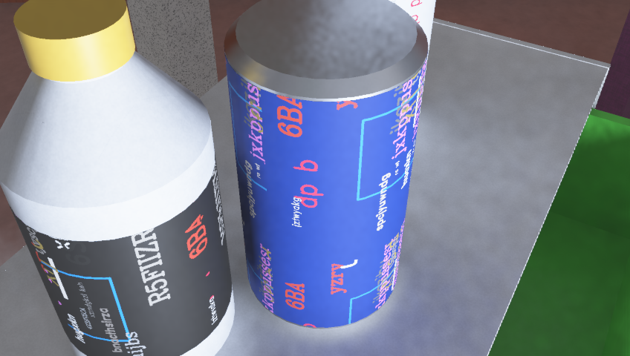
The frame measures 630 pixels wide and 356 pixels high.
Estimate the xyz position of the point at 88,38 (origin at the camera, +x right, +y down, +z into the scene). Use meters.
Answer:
(-0.059, -0.036, 0.172)

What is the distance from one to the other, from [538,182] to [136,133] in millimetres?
224

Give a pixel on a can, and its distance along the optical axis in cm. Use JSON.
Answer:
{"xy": [324, 150], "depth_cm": 20.2}

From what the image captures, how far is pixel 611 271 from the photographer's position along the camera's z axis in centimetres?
44.7

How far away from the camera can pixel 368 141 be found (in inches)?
7.99

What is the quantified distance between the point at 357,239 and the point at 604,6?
9.938ft

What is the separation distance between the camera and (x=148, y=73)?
0.20 m

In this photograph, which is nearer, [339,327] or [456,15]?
[339,327]

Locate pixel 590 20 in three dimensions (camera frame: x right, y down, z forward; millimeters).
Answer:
(1171, -670, 2787)

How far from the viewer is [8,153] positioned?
0.628ft

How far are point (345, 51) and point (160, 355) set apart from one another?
128mm

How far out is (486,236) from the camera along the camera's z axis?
309 millimetres

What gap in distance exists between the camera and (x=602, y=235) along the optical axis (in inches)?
18.59

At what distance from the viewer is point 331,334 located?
269mm

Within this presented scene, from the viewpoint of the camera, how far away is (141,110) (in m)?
0.19

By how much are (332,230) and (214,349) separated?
7.5 cm

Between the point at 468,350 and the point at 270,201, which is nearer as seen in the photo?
the point at 270,201

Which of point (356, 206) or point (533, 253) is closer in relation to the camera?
point (356, 206)
